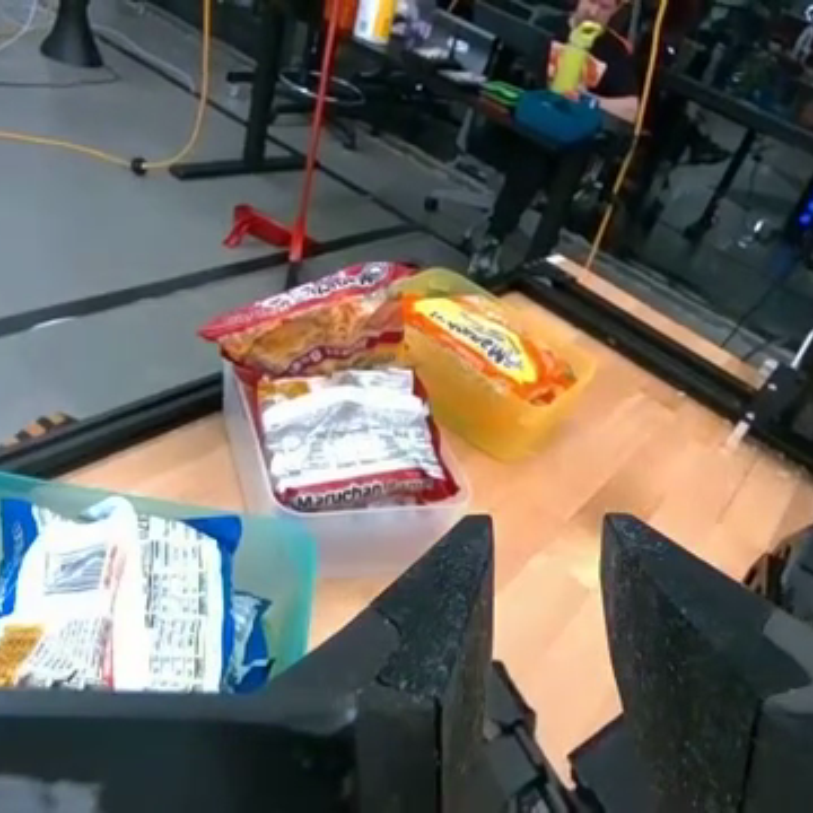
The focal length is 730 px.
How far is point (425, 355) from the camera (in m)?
0.593
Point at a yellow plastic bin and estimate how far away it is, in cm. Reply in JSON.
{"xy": [506, 425], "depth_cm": 58.3}
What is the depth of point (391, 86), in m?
3.476
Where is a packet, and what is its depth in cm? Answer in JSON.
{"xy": [326, 328], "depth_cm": 47.0}
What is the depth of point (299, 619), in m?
0.370
